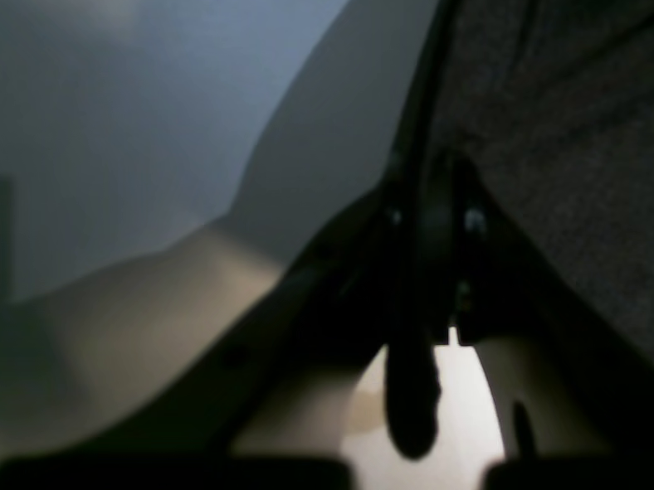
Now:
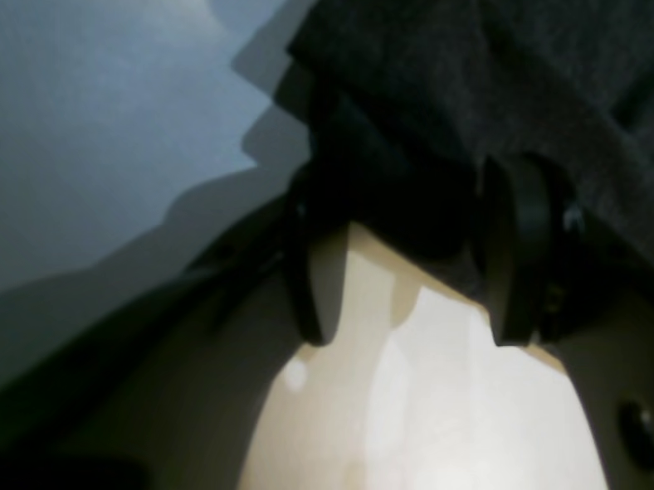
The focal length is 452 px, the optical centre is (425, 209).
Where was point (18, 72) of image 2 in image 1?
out of view
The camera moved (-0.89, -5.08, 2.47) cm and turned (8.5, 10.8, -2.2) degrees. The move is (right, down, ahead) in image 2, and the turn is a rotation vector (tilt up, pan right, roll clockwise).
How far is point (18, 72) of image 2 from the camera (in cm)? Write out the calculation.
Same point in image 1: out of view, so can't triangulate
Depth by eye ≈ 8.5 cm
